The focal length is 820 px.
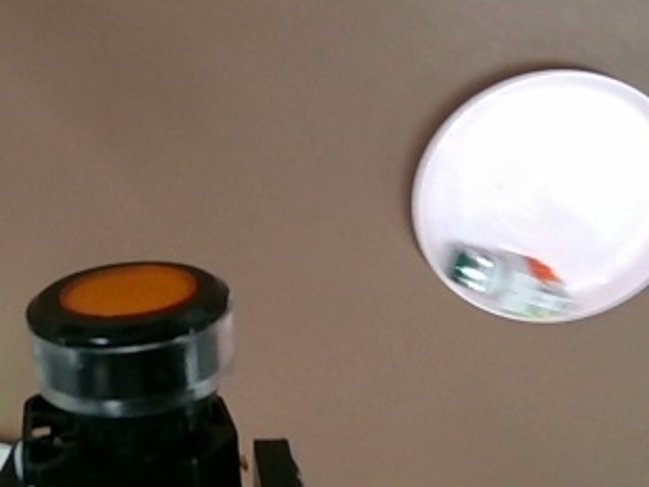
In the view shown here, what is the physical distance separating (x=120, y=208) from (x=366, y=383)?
23.8cm

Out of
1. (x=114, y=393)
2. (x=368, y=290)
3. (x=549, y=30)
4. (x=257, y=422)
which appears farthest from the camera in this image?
(x=257, y=422)

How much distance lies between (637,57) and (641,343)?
0.217m

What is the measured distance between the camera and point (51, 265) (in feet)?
2.048

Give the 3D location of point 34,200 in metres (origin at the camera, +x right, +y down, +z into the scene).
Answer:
(-0.223, -0.033, 0.603)

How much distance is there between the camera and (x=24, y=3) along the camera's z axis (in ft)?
1.789

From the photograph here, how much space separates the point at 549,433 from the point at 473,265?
0.559ft

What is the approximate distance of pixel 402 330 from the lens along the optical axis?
64.8 cm

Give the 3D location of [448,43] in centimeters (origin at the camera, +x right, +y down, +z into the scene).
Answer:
(8.3, -13.8, 56.4)

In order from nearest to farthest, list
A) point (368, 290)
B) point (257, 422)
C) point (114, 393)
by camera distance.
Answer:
1. point (114, 393)
2. point (368, 290)
3. point (257, 422)

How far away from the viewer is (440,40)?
1.848 ft

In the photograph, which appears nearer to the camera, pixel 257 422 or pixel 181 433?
pixel 181 433

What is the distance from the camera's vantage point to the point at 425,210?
1.966 feet

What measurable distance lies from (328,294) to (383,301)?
0.042m

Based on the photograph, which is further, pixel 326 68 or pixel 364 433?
pixel 364 433

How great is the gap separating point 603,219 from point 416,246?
0.131 m

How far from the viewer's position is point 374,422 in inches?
26.75

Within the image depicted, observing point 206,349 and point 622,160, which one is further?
point 622,160

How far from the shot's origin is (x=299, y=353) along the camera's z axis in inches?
25.77

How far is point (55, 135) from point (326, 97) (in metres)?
0.203

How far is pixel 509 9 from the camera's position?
1.825ft

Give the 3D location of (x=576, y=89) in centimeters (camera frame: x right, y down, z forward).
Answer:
(16.8, -10.5, 57.0)

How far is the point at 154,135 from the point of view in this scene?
585 millimetres
